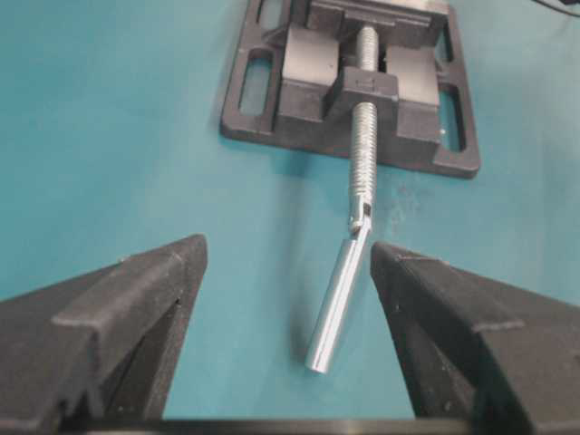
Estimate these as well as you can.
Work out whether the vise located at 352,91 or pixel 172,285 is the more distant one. The vise located at 352,91, by depth.
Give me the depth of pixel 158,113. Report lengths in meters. I'd estimate 0.334 meters.
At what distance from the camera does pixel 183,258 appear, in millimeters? Close to 136 millimeters.
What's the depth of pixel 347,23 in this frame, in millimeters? It's roughly 351 millimeters from the lens.
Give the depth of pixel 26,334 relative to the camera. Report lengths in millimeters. It's roughly 89 millimeters from the lens.
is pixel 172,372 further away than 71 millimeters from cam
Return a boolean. True
